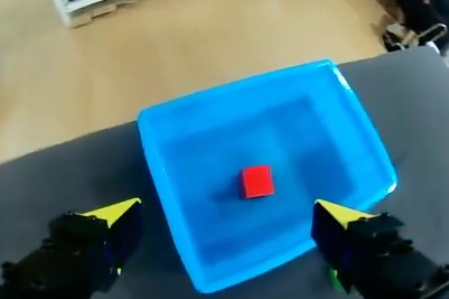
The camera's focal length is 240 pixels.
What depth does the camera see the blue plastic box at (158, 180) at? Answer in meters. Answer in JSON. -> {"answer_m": 0.179}
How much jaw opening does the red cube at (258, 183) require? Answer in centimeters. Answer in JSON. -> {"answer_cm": 3.2}
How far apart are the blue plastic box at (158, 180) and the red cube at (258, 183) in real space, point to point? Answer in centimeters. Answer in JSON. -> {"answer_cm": 9.8}
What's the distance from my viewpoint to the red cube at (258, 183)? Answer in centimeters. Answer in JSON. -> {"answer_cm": 22.5}
